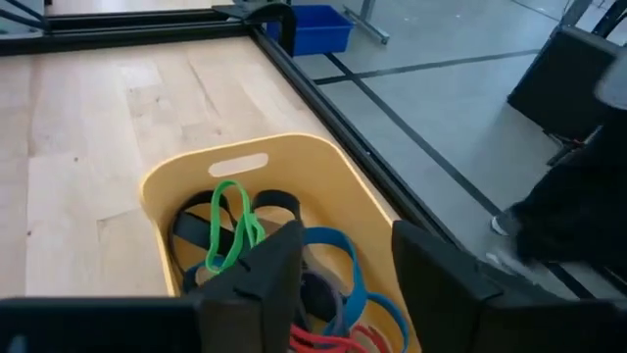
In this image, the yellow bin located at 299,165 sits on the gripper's left.
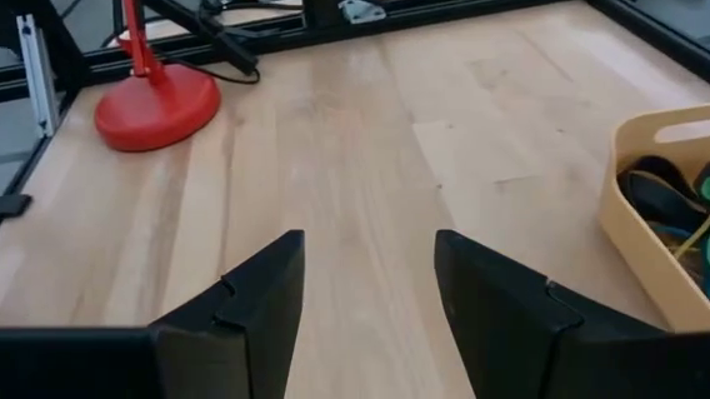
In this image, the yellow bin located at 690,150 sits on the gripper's right.
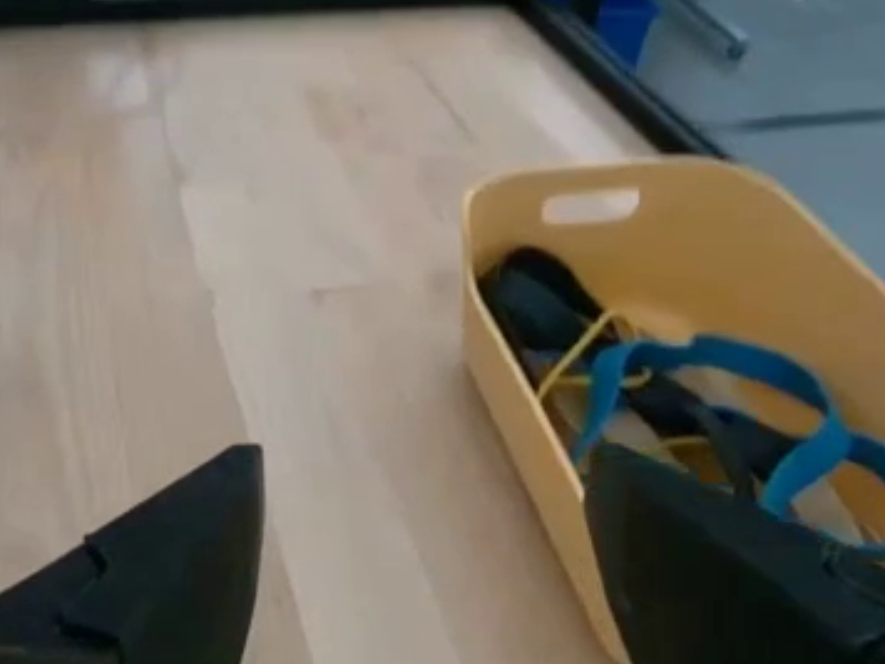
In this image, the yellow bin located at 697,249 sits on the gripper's right.
